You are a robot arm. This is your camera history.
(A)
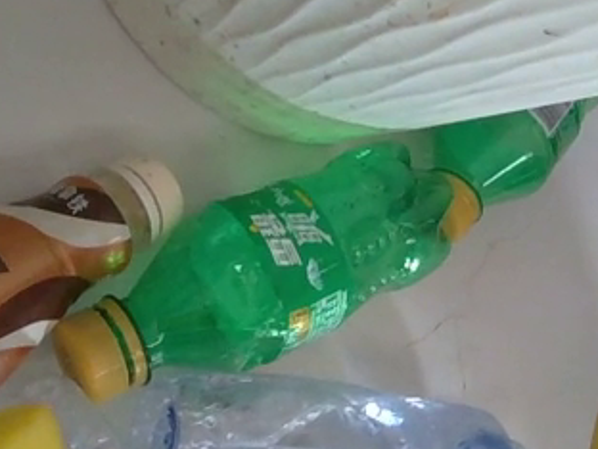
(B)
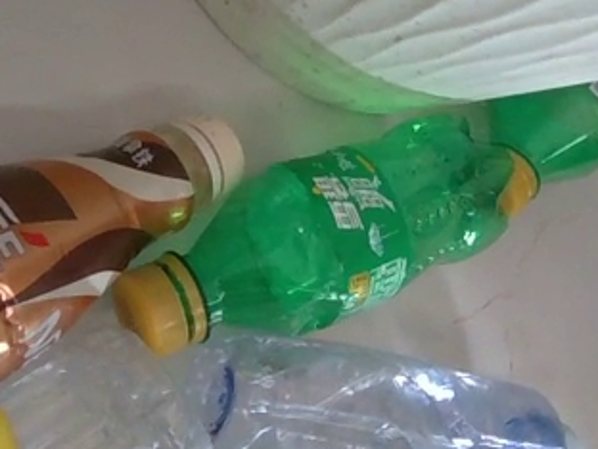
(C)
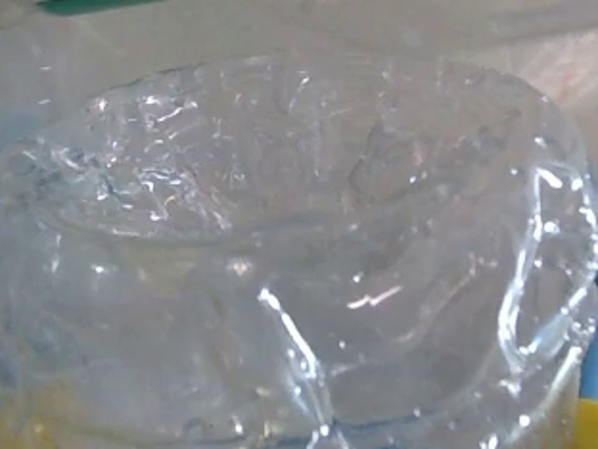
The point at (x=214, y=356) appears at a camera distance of 2.9 inches.
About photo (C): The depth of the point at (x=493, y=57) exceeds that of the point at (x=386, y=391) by 2.4 inches.
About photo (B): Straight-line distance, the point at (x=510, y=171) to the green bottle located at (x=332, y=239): 4.0 inches.
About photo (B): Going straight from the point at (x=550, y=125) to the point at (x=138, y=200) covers 7.7 inches.
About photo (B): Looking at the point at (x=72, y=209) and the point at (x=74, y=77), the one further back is the point at (x=74, y=77).
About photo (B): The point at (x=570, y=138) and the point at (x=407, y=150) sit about 3.9 inches from each other.
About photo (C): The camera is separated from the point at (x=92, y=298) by 3.0 inches.
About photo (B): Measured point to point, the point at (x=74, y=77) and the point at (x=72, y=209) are 2.8 inches apart.
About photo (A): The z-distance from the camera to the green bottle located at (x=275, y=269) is 10.2 inches.
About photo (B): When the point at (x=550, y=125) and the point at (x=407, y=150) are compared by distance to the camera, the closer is the point at (x=407, y=150).
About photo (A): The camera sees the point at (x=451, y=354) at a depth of 15.0 inches.
